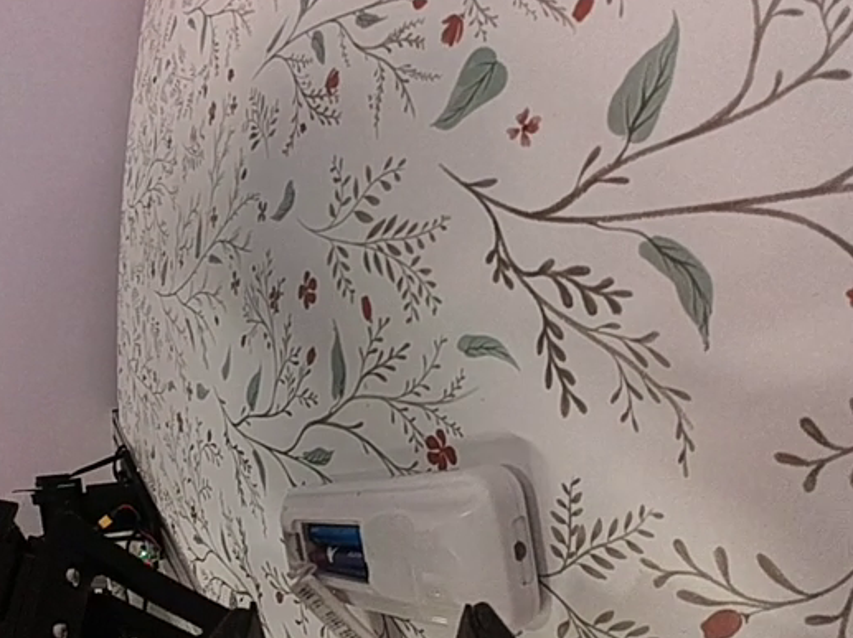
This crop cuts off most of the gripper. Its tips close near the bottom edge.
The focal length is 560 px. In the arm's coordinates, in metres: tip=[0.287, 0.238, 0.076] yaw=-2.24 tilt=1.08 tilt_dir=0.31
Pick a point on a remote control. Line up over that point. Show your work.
Remote control: at (456, 543)
Where the gripper would land: (580, 553)
Gap right in the image ≈ -0.026 m
Gap up in the image ≈ 0.002 m
Image right, in the arm's axes = (cos(yaw), sin(yaw)) = (cos(-2.24), sin(-2.24)) = (-0.620, -0.784)
Image up, in the arm's axes = (-sin(yaw), cos(yaw)) = (0.784, -0.620)
Move = gap right × image right + gap up × image up = -0.026 × (-0.620, -0.784) + 0.002 × (0.784, -0.620) = (0.018, 0.019) m
Goal = tip + move = (0.287, 0.238) + (0.018, 0.019) = (0.305, 0.257) m
Distance to move = √(0.018² + 0.019²) = 0.026 m
Lined up before moving (within 0.02 m)? 0.026 ≥ 0.02, so no
